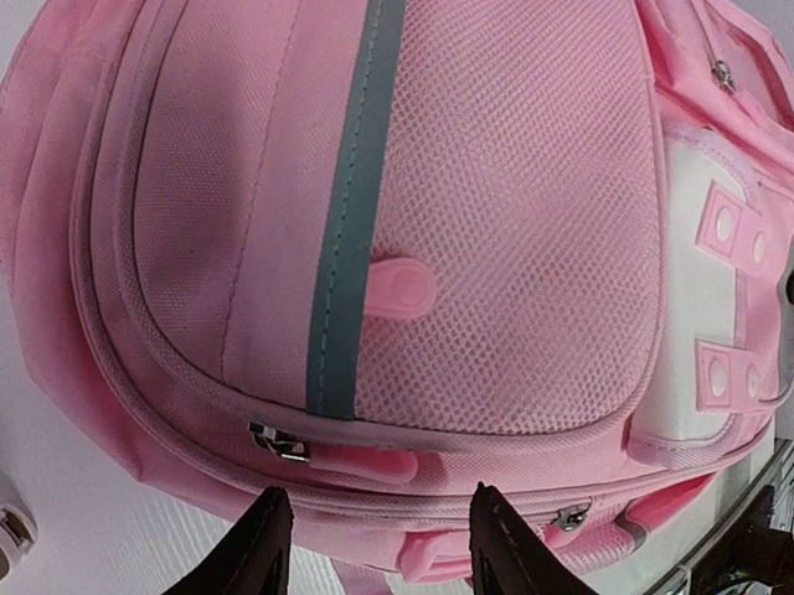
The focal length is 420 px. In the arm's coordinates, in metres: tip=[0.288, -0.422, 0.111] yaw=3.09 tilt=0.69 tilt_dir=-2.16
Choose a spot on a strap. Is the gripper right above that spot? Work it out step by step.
Strap: pixel (360, 581)
Spot straight below the gripper: (374, 491)
Offset right in the image ≈ 0.027 m, ignoring height (the point only appears left of the landing spot because of the viewpoint)
Offset up in the image ≈ -0.090 m
Image right, in the arm's axes = (cos(yaw), sin(yaw)) = (cos(3.09), sin(3.09)) = (-0.999, 0.052)
Image up, in the arm's axes = (-sin(yaw), cos(yaw)) = (-0.052, -0.999)
Move = offset right × image right + offset up × image up = 0.027 × (-0.999, 0.052) + (-0.090) × (-0.052, -0.999) = (-0.022, 0.091) m
Goal = tip + move = (0.288, -0.422) + (-0.022, 0.091) = (0.266, -0.331) m
Distance to move = √((-0.022)² + 0.091²) = 0.094 m
Lined up (within 0.02 m)? 0.094 ≥ 0.02, so no
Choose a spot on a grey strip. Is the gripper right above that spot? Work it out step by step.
Grey strip: pixel (338, 316)
Spot straight below the gripper: (374, 491)
Offset right in the image ≈ -0.013 m
Offset up in the image ≈ 0.044 m
Image right, in the arm's axes = (cos(yaw), sin(yaw)) = (cos(3.09), sin(3.09)) = (-0.999, 0.052)
Image up, in the arm's axes = (-sin(yaw), cos(yaw)) = (-0.052, -0.999)
Move = offset right × image right + offset up × image up = -0.013 × (-0.999, 0.052) + 0.044 × (-0.052, -0.999) = (0.011, -0.045) m
Goal = tip + move = (0.288, -0.422) + (0.011, -0.045) = (0.299, -0.467) m
Distance to move = √(0.011² + (-0.045)²) = 0.046 m
Lined up (within 0.02 m)? 0.046 ≥ 0.02, so no
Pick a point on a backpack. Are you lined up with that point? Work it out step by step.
Backpack: pixel (367, 257)
Spot straight below the gripper: (374, 491)
Offset right in the image ≈ -0.008 m
Offset up in the image ≈ 0.058 m
Image right, in the arm's axes = (cos(yaw), sin(yaw)) = (cos(3.09), sin(3.09)) = (-0.999, 0.052)
Image up, in the arm's axes = (-sin(yaw), cos(yaw)) = (-0.052, -0.999)
Move = offset right × image right + offset up × image up = -0.008 × (-0.999, 0.052) + 0.058 × (-0.052, -0.999) = (0.005, -0.058) m
Goal = tip + move = (0.288, -0.422) + (0.005, -0.058) = (0.293, -0.480) m
Distance to move = √(0.005² + (-0.058)²) = 0.058 m
Lined up (within 0.02 m)? 0.058 ≥ 0.02, so no
